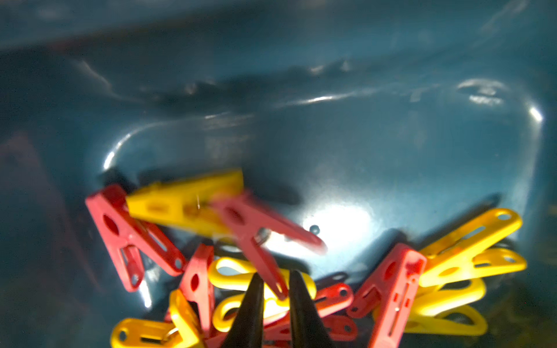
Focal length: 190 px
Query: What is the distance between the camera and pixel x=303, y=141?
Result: 94 mm.
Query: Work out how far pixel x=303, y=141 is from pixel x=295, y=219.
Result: 40 mm.
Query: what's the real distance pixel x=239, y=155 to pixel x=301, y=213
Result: 44 mm.
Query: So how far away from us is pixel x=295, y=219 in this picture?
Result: 106 mm.
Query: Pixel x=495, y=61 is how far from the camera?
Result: 79 mm.
